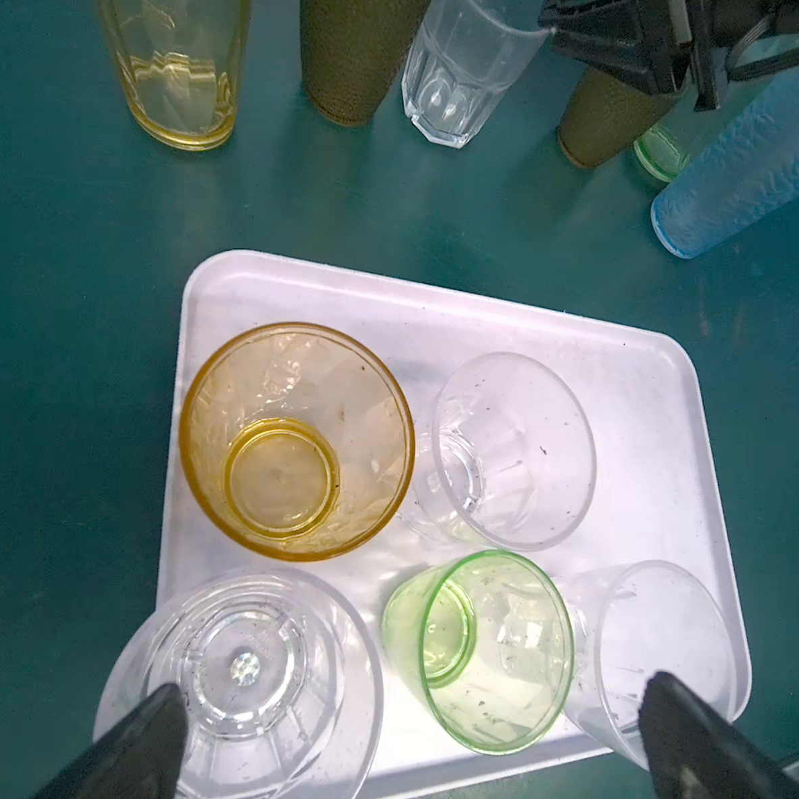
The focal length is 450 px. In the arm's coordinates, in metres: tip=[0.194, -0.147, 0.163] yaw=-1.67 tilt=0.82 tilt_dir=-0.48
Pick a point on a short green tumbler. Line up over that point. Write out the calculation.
Short green tumbler: pixel (473, 650)
Spot straight below the gripper: (298, 629)
Error right in the picture ≈ 0.094 m
Error up in the picture ≈ -0.014 m
Picture right, in the arm's axes = (cos(yaw), sin(yaw)) = (cos(-1.67), sin(-1.67)) = (-0.099, -0.995)
Picture up, in the arm's axes = (-sin(yaw), cos(yaw)) = (0.995, -0.099)
Move = error right · picture right + error up · picture up = 0.094 · (-0.099, -0.995) + (-0.014) · (0.995, -0.099) = (-0.023, -0.092) m
Target = tip + move = (0.194, -0.147) + (-0.023, -0.092) = (0.171, -0.239) m
Distance to move = √((-0.023)² + (-0.092)²) = 0.095 m
Lined up to begin with (within 0.02 m)? 0.095 ≥ 0.02, so no
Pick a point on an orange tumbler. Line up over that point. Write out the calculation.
Orange tumbler: pixel (295, 442)
Spot straight below the gripper: (298, 629)
Error right in the picture ≈ -0.009 m
Error up in the picture ≈ 0.087 m
Picture right, in the arm's axes = (cos(yaw), sin(yaw)) = (cos(-1.67), sin(-1.67)) = (-0.099, -0.995)
Picture up, in the arm's axes = (-sin(yaw), cos(yaw)) = (0.995, -0.099)
Move = error right · picture right + error up · picture up = -0.009 · (-0.099, -0.995) + 0.087 · (0.995, -0.099) = (0.087, 0.000) m
Target = tip + move = (0.194, -0.147) + (0.087, 0.000) = (0.281, -0.147) m
Distance to move = √(0.087² + 0.000²) = 0.087 m
Lined up to begin with (within 0.02 m)? 0.087 ≥ 0.02, so no
